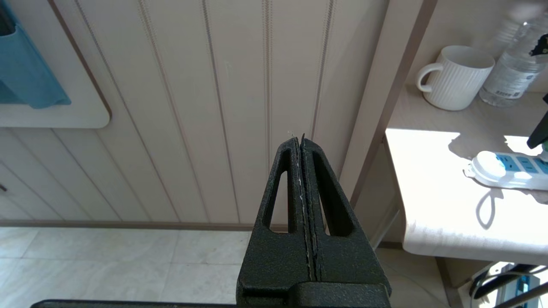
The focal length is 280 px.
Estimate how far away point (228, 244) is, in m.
1.08
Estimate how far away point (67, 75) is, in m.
0.64
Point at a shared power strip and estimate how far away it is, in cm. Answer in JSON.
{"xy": [505, 170], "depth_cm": 40.4}
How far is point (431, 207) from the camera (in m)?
0.39
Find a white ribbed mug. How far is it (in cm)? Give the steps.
Position in the image: (461, 69)
Edges: (433, 105), (470, 47)
Size in the image = sqrt((470 - 433)**2 + (105 - 47)**2) = 69 px
Real size ~ 12.6 cm
Depth = focal length * real size / size in the image = 280 * 12.6 / 69 = 51.1 cm
